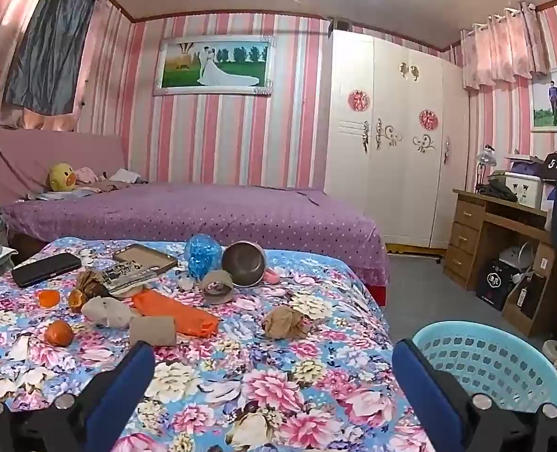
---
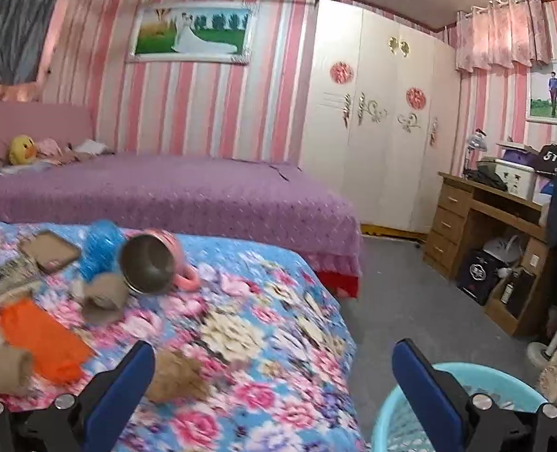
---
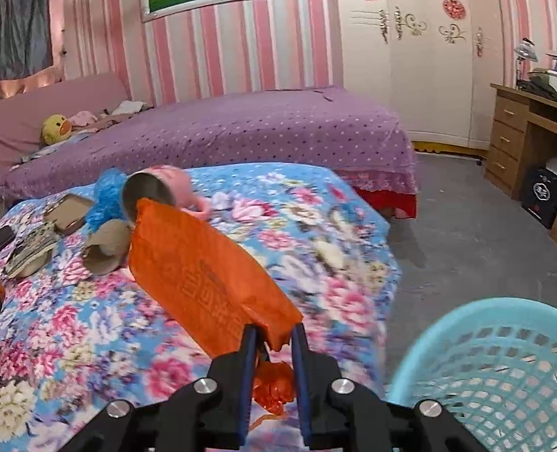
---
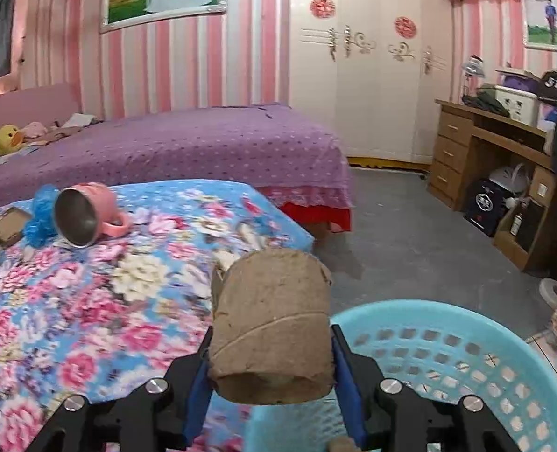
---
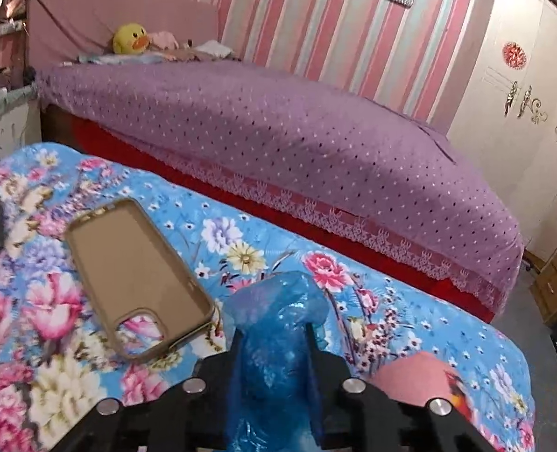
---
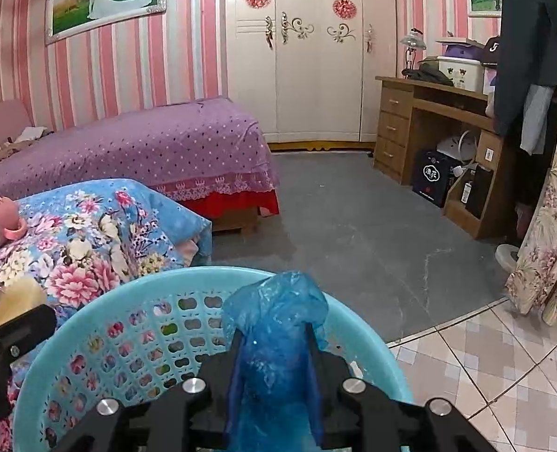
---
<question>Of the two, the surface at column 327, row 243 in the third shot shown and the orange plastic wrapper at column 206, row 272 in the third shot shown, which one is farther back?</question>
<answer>The surface at column 327, row 243 in the third shot shown</answer>
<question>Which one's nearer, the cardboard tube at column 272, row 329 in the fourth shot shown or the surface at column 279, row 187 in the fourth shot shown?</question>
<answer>The cardboard tube at column 272, row 329 in the fourth shot shown</answer>
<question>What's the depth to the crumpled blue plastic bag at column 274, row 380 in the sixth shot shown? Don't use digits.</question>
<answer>Nine centimetres</answer>
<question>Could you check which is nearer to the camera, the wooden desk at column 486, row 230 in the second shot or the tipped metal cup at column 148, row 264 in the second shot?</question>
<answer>The tipped metal cup</answer>
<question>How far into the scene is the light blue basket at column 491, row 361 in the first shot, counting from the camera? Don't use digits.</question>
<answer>Thirty-four centimetres</answer>
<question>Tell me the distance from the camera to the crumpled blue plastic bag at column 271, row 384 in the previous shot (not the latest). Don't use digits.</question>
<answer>Nine centimetres</answer>
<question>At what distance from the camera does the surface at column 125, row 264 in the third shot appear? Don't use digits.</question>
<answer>Twenty-six centimetres</answer>
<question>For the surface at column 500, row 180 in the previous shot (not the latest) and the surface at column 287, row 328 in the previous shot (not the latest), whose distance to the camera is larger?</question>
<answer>The surface at column 500, row 180 in the previous shot (not the latest)</answer>
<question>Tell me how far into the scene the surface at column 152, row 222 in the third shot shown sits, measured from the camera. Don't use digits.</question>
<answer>Sixteen centimetres</answer>
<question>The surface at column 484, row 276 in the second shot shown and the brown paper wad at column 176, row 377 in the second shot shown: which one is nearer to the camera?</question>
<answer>The brown paper wad at column 176, row 377 in the second shot shown</answer>
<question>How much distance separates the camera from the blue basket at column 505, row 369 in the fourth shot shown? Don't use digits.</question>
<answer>Seventeen centimetres</answer>
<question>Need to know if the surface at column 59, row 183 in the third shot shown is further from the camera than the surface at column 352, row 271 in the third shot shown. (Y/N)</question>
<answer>Y</answer>
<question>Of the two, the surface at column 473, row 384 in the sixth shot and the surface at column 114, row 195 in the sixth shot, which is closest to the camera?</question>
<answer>The surface at column 114, row 195 in the sixth shot</answer>
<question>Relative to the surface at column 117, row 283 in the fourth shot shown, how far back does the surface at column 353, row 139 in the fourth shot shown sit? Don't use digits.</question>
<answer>Two hundred thirteen centimetres</answer>
